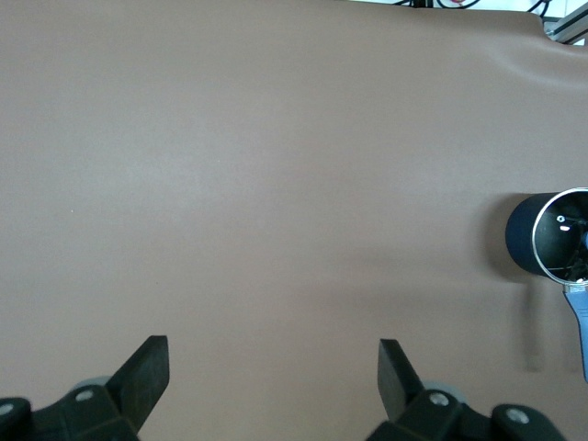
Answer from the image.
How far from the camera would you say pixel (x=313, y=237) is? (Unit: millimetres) Approx. 679 mm
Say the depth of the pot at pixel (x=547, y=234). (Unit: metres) Approx. 0.668 m
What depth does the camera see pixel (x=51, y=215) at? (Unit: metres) Approx. 0.663 m
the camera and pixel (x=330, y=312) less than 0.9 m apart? Yes
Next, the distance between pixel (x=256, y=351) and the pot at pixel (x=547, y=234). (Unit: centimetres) Approx. 59.6 cm
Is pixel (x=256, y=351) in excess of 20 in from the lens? Yes
